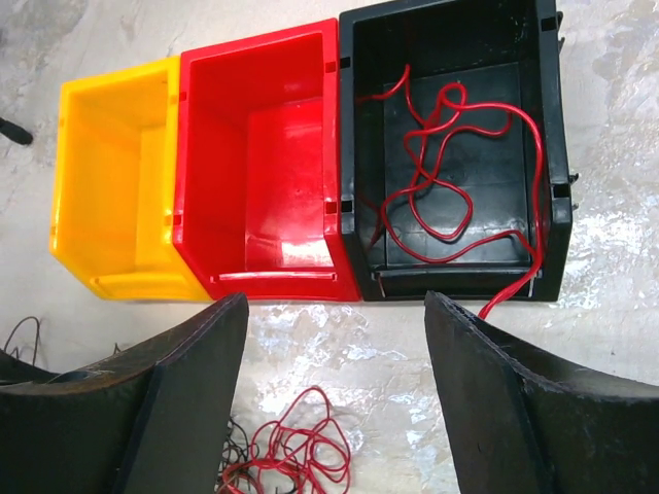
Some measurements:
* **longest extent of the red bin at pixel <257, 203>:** 18.0 cm
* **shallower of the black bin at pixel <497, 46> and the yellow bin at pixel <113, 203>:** the black bin
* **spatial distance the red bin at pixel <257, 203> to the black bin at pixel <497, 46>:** 21.2 cm
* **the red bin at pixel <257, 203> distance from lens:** 34.3 cm
